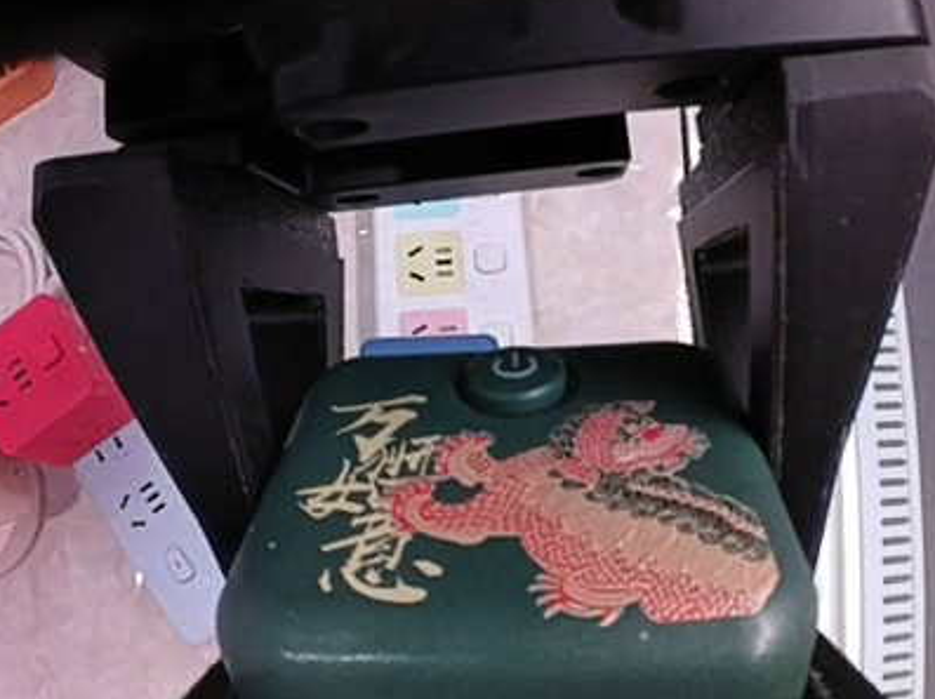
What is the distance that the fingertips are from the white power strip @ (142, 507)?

34.5 cm

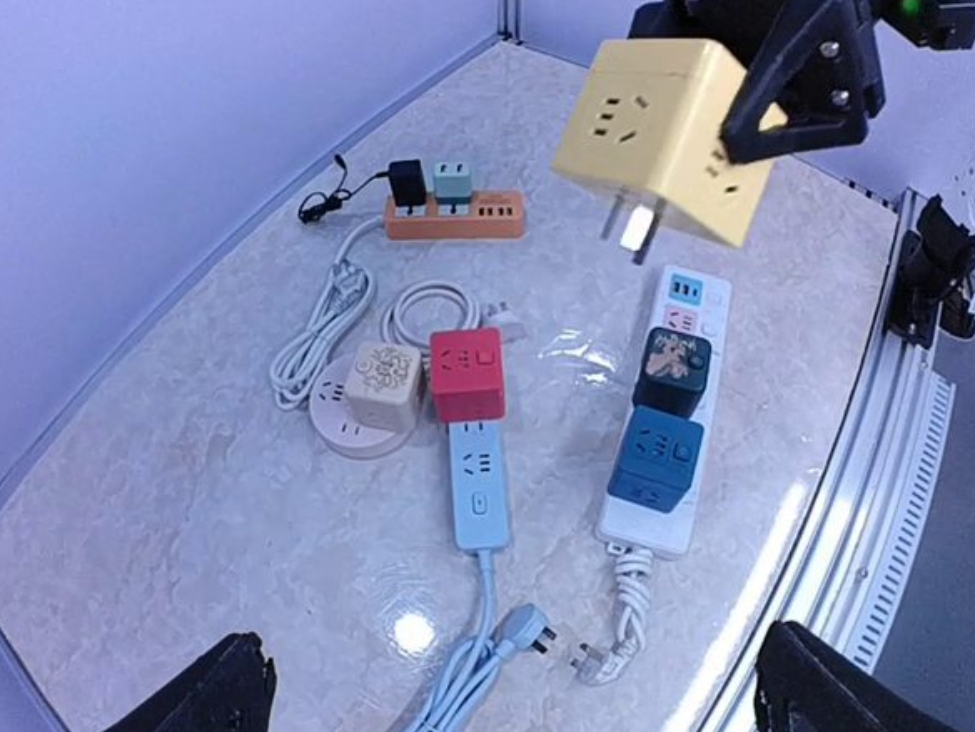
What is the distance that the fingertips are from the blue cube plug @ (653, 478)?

35.3 cm

